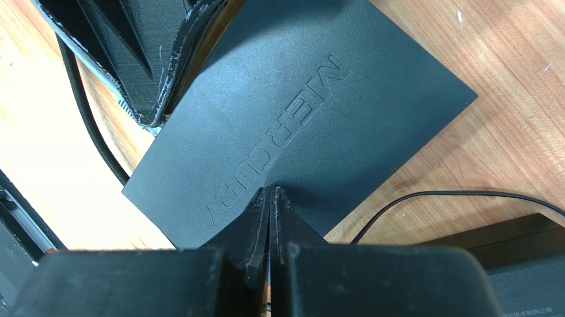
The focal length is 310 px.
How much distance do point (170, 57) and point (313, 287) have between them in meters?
0.127

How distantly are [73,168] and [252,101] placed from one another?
0.522ft

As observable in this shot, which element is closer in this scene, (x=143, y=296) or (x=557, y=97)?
(x=143, y=296)

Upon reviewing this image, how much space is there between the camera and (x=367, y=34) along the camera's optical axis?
0.409 ft

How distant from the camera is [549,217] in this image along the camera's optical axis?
148 mm

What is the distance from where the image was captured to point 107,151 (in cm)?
19.5

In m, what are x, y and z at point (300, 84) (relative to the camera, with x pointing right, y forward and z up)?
(0.008, 0.137, 0.033)

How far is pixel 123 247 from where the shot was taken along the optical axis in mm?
222

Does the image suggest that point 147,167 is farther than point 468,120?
Yes

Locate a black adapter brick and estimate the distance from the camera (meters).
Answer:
[535,269], 0.119 meters

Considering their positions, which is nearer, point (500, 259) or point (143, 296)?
point (143, 296)

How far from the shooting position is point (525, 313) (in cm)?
12.4

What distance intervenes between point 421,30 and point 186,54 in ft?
0.351

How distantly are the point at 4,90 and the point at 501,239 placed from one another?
0.323 m

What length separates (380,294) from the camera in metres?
0.031

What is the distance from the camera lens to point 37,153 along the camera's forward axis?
8.75 inches

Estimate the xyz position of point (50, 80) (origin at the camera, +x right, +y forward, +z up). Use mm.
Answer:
(-160, 204, 54)

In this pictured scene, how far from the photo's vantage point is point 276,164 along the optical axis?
0.148 metres
